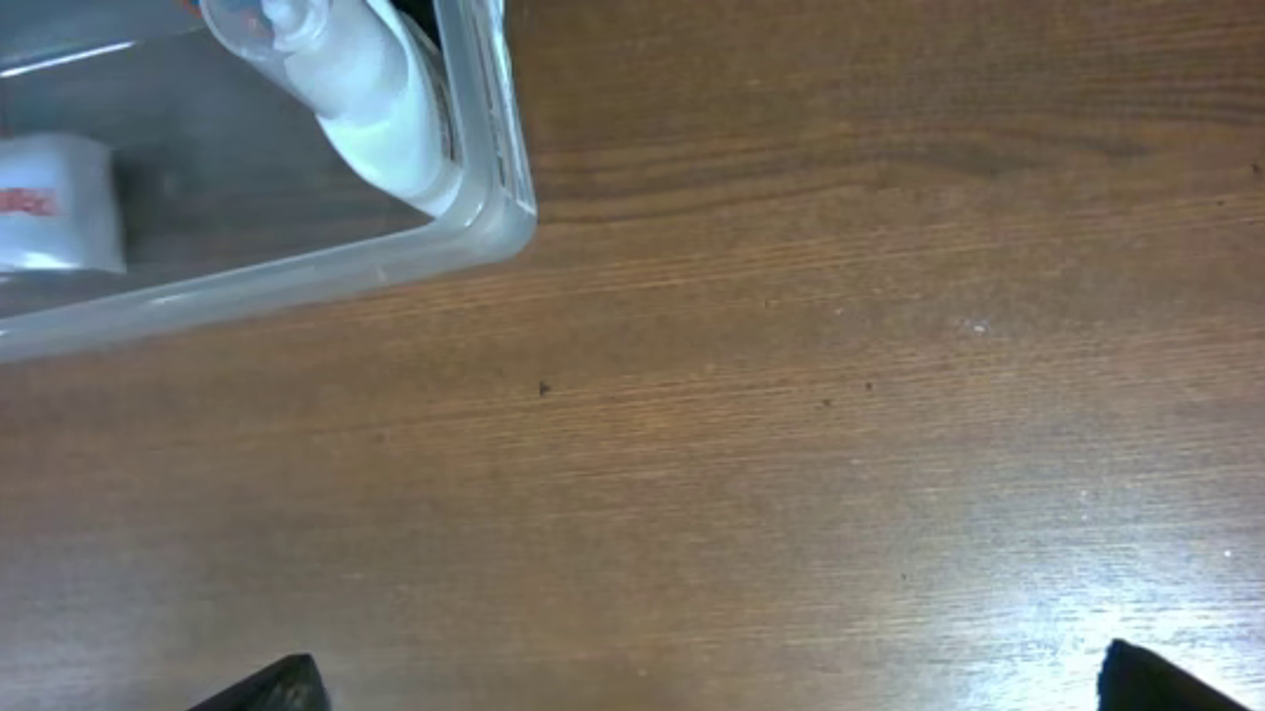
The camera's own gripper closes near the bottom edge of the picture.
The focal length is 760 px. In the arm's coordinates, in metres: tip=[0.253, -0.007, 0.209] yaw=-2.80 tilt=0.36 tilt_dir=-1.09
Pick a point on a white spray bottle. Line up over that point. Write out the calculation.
White spray bottle: at (343, 50)
Going straight down, the gripper lands at: (713, 465)
Offset right in the image ≈ -0.090 m
Offset up in the image ≈ 0.118 m
Image right, in the arm's axes = (cos(yaw), sin(yaw)) = (cos(-2.80), sin(-2.80)) = (-0.942, -0.335)
Image up, in the arm's axes = (-sin(yaw), cos(yaw)) = (0.335, -0.942)
Move = offset right × image right + offset up × image up = -0.090 × (-0.942, -0.335) + 0.118 × (0.335, -0.942) = (0.124, -0.081) m
New position = tip + move = (0.253, -0.007) + (0.124, -0.081) = (0.377, -0.088) m
Length of the move = √(0.124² + (-0.081)²) = 0.148 m
Already lined up (within 0.02 m)? 0.148 ≥ 0.02, so no
